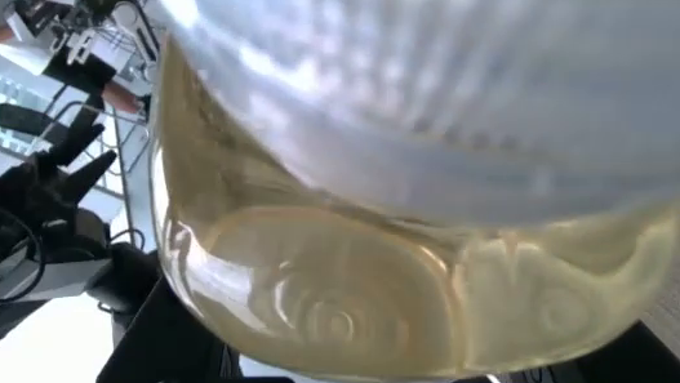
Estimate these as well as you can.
How far is the spot at <23, 280> from me, looking through this camera? Use a full sentence.
The spot at <23, 280> lies at roughly 50.4 cm from the camera.
Give the depth of the spot at <35, 227> relative to the camera. Use a full sentence.
Relative to the camera, the spot at <35, 227> sits at a depth of 49.6 cm.
How far does the spot at <9, 237> lie from the point of view of this shot? Use a full sentence.
The depth of the spot at <9, 237> is 48.5 cm.
i need the depth for the spot at <66, 208>
Use a full sentence.
The camera depth at the spot at <66, 208> is 52.6 cm.
How far from the spot at <66, 208> is the spot at <23, 280>? Use a full sentence.
The distance of the spot at <23, 280> from the spot at <66, 208> is about 10.1 cm.
How much distance lies between the spot at <35, 227> and the spot at <9, 237>, point to point? Use a full sentence.
The segment joining the spot at <35, 227> and the spot at <9, 237> has a length of 2.9 cm.
